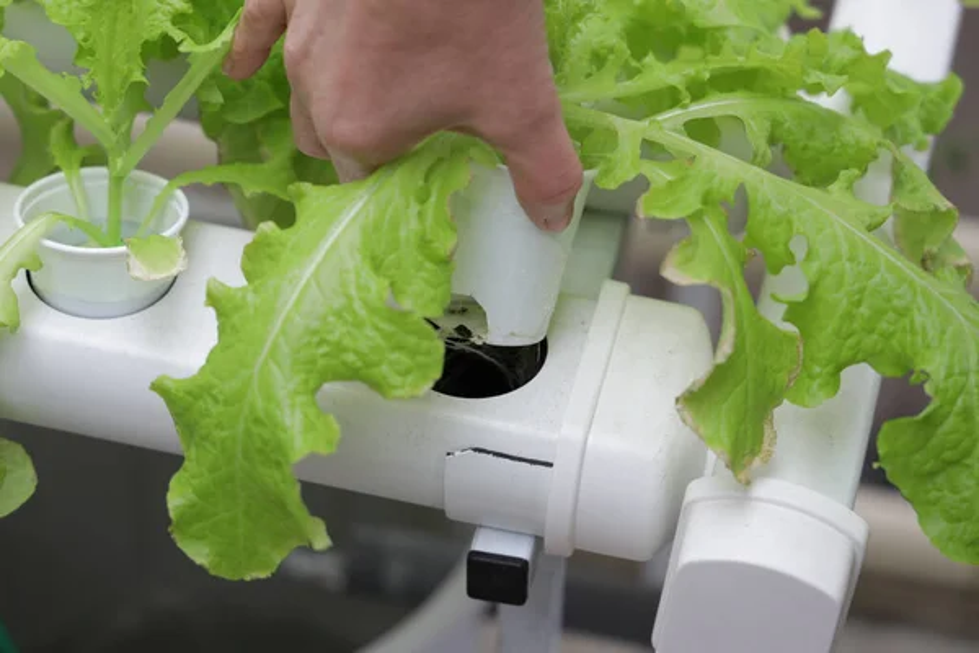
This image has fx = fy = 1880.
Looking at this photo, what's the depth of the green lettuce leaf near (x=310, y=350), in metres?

About 0.540 metres

